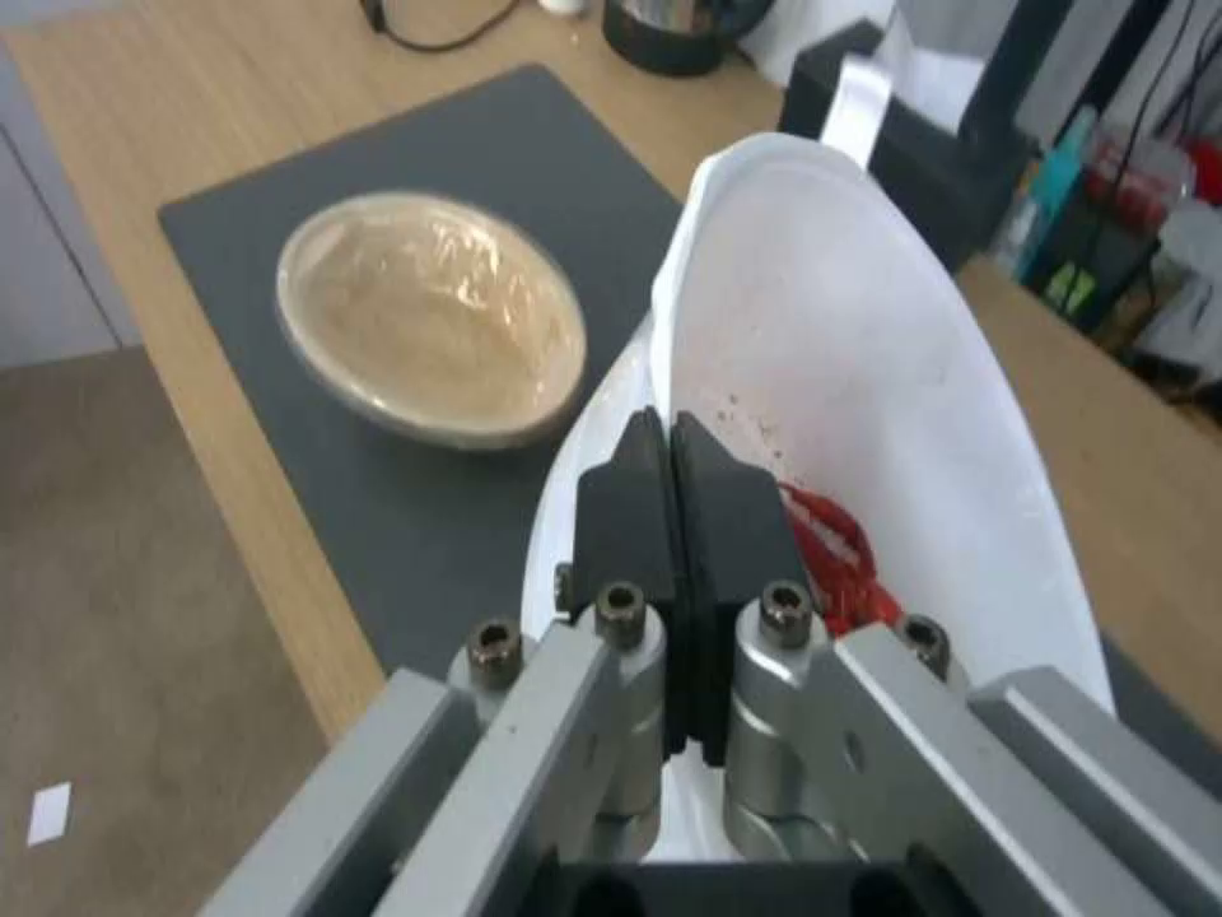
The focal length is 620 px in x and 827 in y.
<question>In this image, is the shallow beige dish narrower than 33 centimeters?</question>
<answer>yes</answer>
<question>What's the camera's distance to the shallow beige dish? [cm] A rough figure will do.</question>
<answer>45</answer>
